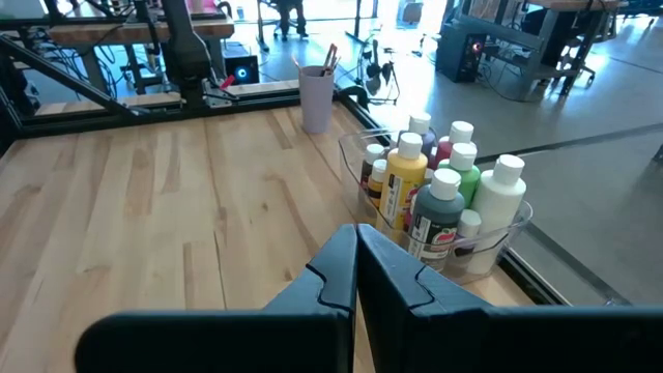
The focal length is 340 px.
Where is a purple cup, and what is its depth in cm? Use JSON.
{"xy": [316, 86], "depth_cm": 68.4}
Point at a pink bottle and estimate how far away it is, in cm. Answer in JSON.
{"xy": [461, 131], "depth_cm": 41.9}
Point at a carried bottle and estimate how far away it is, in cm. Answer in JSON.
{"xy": [463, 153], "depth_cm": 37.2}
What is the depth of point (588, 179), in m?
2.098
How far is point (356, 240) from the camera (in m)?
0.093
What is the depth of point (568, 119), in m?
2.772
